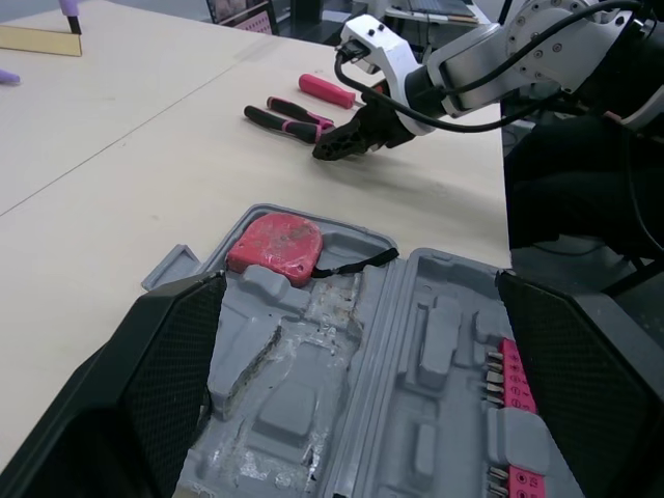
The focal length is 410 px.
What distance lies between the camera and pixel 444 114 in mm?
362

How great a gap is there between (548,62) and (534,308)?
10.69 inches

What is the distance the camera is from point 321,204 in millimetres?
369

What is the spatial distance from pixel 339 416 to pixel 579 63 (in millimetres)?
281

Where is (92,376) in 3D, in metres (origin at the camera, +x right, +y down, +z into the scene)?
(-0.035, 0.018, 0.060)

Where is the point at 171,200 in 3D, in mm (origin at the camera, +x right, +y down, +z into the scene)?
(-137, -45, 353)

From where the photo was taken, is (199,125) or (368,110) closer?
(368,110)

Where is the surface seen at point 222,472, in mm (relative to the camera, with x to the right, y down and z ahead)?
(-50, 103, 191)

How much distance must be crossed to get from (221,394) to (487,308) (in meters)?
0.184

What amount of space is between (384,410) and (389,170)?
0.279 m

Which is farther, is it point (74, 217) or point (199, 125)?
point (199, 125)

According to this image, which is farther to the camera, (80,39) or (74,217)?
(80,39)

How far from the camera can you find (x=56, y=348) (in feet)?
0.781

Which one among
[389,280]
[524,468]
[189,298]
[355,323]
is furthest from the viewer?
[389,280]

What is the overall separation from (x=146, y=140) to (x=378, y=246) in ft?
0.912

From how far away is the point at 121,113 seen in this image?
46.4cm

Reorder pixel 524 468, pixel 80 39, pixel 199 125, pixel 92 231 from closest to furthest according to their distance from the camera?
pixel 524 468, pixel 92 231, pixel 199 125, pixel 80 39

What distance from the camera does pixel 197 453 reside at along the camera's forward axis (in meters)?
0.191

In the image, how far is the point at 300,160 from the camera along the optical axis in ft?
1.395

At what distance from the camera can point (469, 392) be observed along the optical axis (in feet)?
0.761

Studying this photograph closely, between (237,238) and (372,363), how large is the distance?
13.7 cm

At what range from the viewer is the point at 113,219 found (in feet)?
1.073

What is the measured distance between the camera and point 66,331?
24.7 centimetres
